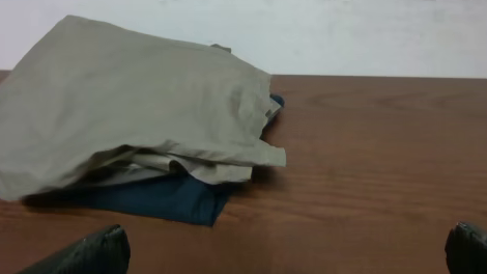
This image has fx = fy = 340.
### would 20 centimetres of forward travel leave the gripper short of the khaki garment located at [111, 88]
yes

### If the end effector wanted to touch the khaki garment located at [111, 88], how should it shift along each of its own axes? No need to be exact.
Go 18 centimetres to the left, 5 centimetres down and 26 centimetres forward.

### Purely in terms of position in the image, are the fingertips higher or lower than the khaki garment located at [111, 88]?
In the image, the fingertips appear lower than the khaki garment located at [111, 88].

